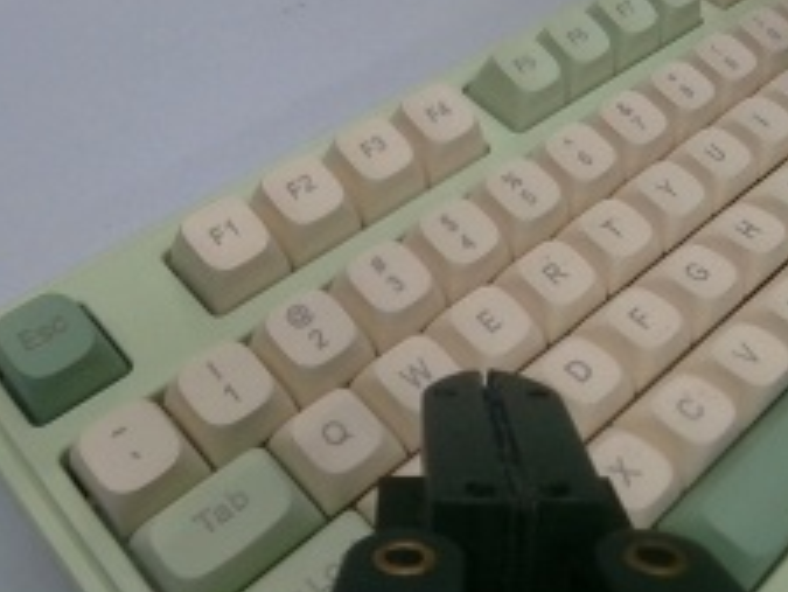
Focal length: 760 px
1. Would rotating the camera to the right push the keyboard at (751, 208) further from the centre of view?
(A) yes (B) no
B
2. Would the left arm have the shorter reach to the keyboard at (751, 208), if arms stood at the photo's left and right edges?
(A) no (B) yes
A
